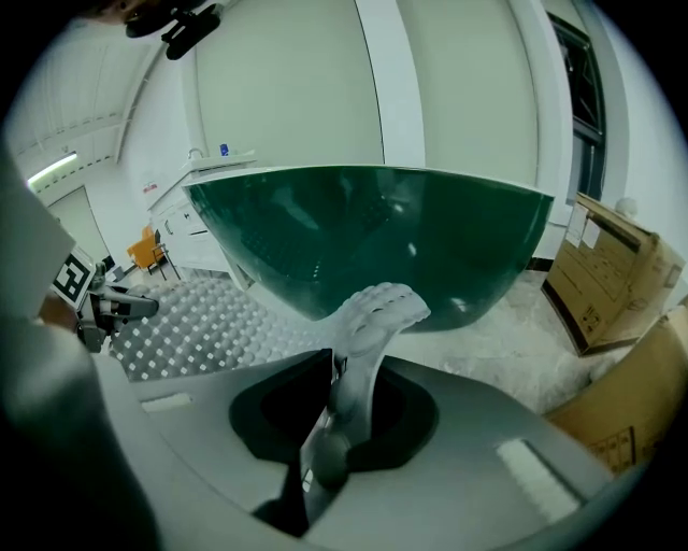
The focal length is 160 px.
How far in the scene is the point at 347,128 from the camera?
0.77 meters

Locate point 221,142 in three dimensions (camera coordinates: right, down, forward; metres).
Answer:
(-1.022, -1.100, 0.965)

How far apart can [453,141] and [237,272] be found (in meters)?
1.43

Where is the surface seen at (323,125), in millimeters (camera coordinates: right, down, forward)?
(-119, -895, 788)

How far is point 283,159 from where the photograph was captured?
3.171 ft

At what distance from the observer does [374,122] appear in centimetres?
71.5

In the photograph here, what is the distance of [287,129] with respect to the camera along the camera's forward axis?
2.755 ft

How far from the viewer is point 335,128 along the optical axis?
2.576ft

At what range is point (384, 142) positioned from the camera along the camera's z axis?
25.88 inches

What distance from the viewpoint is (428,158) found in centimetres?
73.0

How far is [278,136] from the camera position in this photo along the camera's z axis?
0.87m

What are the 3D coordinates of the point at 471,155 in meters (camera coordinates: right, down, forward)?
(0.708, -0.643, 0.638)

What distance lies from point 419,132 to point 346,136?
430 mm

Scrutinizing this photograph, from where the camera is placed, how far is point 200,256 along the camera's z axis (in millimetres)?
595
